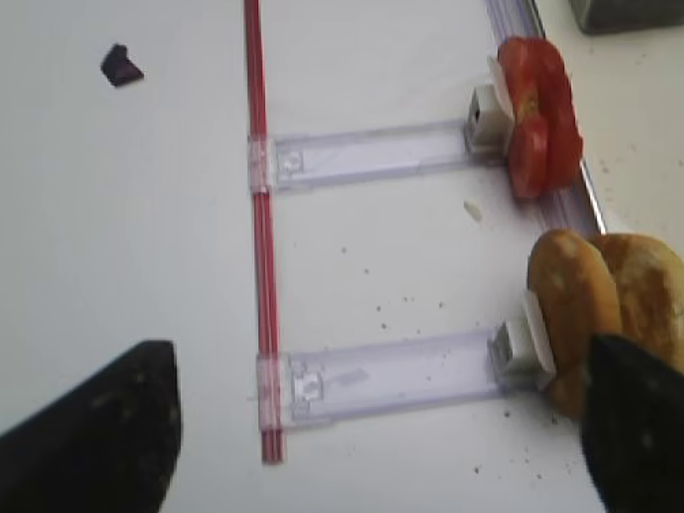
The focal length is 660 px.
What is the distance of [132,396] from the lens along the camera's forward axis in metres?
0.103

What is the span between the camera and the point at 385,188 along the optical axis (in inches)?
15.44

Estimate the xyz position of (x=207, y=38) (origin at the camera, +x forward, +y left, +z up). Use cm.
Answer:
(45.0, 9.0, 14.6)

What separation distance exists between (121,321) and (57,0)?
25.1 cm

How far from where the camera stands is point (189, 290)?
375mm

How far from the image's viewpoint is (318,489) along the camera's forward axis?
329 millimetres

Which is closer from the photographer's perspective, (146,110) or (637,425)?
(637,425)

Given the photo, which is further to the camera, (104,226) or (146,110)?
(146,110)

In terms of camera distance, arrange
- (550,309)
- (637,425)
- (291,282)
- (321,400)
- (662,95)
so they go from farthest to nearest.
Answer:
1. (662,95)
2. (291,282)
3. (321,400)
4. (550,309)
5. (637,425)

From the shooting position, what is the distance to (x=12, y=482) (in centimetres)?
7.5

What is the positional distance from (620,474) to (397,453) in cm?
23.6

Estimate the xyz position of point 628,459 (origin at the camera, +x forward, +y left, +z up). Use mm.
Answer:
(102, -44, -31)

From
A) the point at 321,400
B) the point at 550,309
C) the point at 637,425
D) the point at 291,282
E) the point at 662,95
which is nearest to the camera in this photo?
the point at 637,425

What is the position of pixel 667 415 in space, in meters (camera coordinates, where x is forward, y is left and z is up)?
(0.089, -0.044, -0.022)

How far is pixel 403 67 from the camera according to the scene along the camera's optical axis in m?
0.429

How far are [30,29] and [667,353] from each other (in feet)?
1.446

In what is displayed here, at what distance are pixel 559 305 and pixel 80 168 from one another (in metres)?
0.292

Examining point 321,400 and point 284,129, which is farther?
point 284,129

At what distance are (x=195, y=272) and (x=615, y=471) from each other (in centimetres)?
30.1

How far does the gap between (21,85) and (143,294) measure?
179mm

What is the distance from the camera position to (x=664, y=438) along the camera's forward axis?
91 millimetres

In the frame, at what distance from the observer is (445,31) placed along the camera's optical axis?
17.28 inches

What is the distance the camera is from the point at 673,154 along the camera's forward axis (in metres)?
0.385
